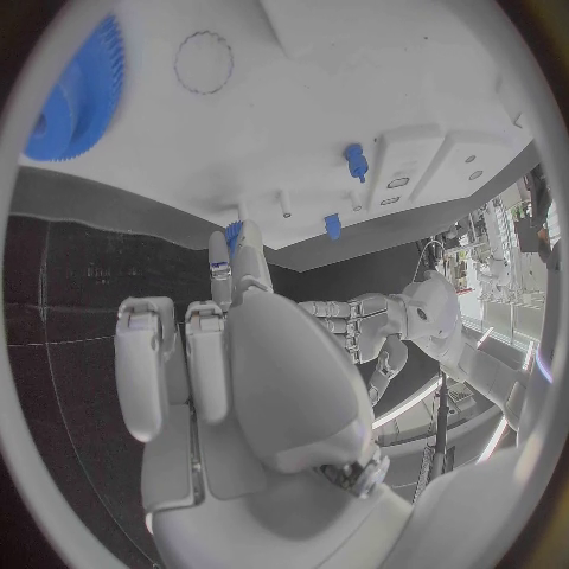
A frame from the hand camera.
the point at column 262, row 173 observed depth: 4.3 in.
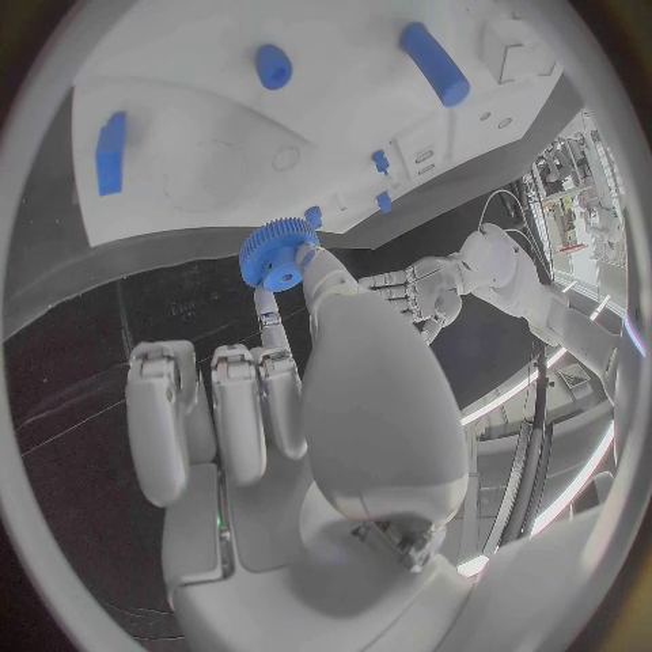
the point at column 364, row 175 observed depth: 7.6 in.
